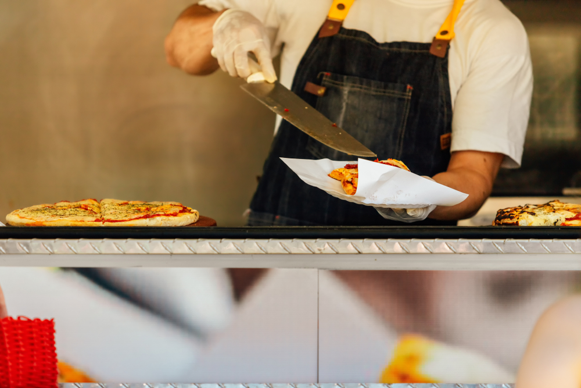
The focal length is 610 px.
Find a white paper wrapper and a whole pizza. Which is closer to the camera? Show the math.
White paper wrapper: pixel (376, 184), depth ~ 82.3 cm
Whole pizza: pixel (103, 214), depth ~ 90.8 cm
Compare the depths: 82.3 < 90.8
Closer: white paper wrapper
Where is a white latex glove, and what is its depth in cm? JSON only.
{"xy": [241, 43], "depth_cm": 110.7}
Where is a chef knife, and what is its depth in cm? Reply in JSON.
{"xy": [302, 114], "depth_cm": 99.4}
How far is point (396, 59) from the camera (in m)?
1.316
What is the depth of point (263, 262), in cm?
75.8
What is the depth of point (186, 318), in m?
0.769
